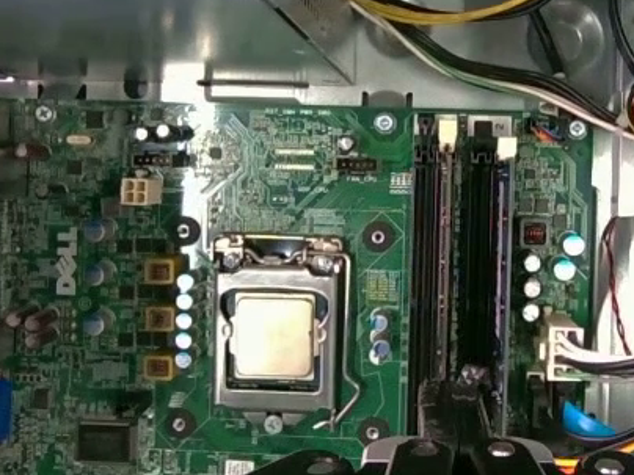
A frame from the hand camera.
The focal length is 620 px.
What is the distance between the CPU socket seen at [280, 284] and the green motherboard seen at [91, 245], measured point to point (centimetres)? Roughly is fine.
approx. 8 centimetres

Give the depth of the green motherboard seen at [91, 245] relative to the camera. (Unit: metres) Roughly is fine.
approx. 0.24 metres

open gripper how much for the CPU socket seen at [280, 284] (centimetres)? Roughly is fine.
approx. 5 centimetres

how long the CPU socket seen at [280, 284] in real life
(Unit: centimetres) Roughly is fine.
approx. 7 centimetres

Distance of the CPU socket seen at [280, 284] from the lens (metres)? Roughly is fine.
approx. 0.23 metres

